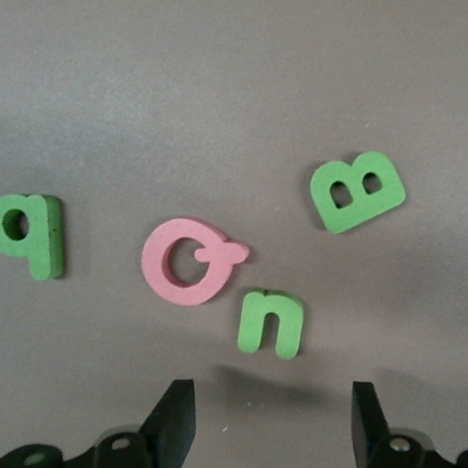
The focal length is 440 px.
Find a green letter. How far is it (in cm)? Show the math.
Position in the image: (368, 206)
Endpoints: (316, 205), (394, 169)
Size in the image = sqrt((394 - 316)^2 + (205 - 169)^2) = 86 px
Actual size ≈ 3.0 cm
Distance = focal length * actual size / size in the image = 440 * 3.0 / 86 = 15.3 cm
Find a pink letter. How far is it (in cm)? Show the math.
Position in the image: (223, 252)
Endpoints: (147, 238), (225, 283)
Size in the image = sqrt((225 - 147)^2 + (283 - 238)^2) = 90 px
Actual size ≈ 3.3 cm
Distance = focal length * actual size / size in the image = 440 * 3.3 / 90 = 16.1 cm
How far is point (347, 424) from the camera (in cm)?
17.8
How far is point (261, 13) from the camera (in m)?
0.160
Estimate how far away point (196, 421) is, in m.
0.179
